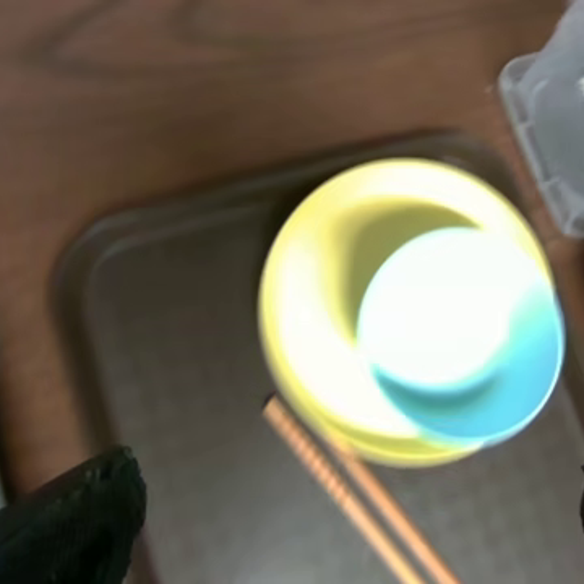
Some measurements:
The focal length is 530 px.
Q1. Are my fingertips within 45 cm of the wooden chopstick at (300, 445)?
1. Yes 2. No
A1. 1

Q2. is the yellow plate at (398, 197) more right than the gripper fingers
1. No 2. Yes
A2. 2

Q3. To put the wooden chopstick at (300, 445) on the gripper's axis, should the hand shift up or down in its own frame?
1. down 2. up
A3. 1

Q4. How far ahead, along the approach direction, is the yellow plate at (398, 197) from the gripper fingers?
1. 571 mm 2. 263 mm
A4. 2

